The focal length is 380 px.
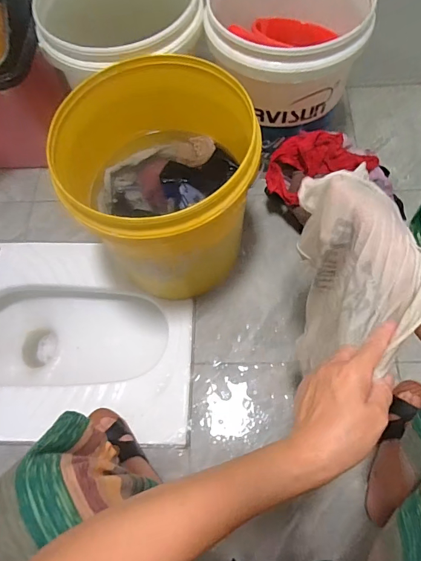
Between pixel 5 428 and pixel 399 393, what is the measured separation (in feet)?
2.42

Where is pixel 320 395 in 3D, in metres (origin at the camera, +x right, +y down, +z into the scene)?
(0.091, 0.094, 0.315)

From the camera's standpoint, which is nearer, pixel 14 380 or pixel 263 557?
pixel 263 557

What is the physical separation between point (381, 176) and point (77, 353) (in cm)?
77.8

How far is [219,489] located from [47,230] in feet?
2.77

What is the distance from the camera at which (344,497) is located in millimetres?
654

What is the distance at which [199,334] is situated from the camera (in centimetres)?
78.9

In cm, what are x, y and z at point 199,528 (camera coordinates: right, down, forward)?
(-0.7, 16.6, 25.7)

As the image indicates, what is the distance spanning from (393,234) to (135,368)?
25.79 inches

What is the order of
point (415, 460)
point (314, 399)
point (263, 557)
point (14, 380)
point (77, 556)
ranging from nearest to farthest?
point (77, 556)
point (314, 399)
point (415, 460)
point (263, 557)
point (14, 380)

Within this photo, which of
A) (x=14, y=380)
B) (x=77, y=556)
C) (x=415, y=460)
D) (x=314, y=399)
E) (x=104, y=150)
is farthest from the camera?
(x=14, y=380)

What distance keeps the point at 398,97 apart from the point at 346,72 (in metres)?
0.35

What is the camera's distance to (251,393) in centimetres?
73.0

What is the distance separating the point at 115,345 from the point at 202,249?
1.178 ft

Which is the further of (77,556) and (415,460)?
(415,460)

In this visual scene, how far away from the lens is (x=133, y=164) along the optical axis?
74.1 cm

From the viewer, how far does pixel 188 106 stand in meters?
0.72

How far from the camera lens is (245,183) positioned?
54.0 centimetres

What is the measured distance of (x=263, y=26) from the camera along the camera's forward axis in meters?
0.80

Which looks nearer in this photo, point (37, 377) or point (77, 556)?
point (77, 556)

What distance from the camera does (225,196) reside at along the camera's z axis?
0.51m

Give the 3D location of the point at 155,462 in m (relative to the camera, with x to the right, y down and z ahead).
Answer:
(-0.099, 0.330, 0.697)

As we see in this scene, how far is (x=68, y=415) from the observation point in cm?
44.0
